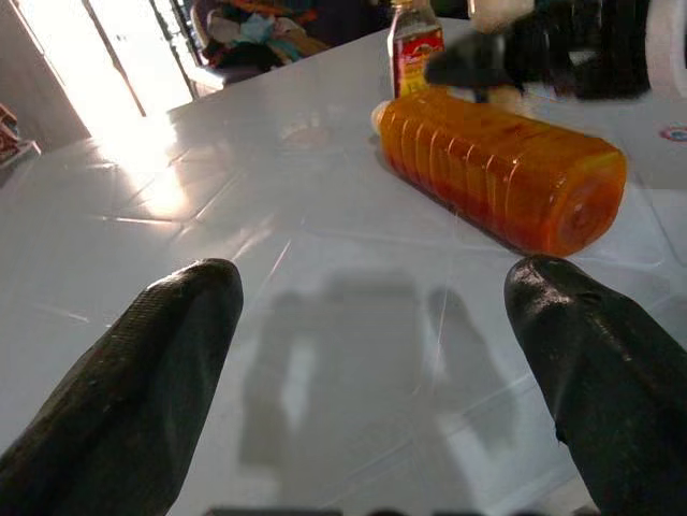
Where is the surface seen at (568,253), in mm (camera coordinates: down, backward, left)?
(-2, -230, -119)

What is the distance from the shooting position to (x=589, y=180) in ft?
0.675

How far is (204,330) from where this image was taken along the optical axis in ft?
0.263

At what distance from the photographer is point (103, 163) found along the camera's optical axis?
0.582 m

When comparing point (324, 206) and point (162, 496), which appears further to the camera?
point (324, 206)

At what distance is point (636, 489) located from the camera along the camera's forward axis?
0.207ft

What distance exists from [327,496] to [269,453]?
1.29 inches

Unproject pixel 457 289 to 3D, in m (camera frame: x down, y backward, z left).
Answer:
(0.017, -0.231, -0.060)

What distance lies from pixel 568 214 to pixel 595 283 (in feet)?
0.486

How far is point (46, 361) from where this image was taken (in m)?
0.266

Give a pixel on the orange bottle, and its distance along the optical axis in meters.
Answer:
(500, 171), 0.232 meters

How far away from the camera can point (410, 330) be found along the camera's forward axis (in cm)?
21.6

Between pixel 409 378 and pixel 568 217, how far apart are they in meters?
0.113

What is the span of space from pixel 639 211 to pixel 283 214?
239mm

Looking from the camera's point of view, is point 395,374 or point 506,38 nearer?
point 395,374

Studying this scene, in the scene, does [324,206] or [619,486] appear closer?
[619,486]

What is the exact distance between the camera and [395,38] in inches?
14.25

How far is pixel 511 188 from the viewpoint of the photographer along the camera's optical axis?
0.746 ft
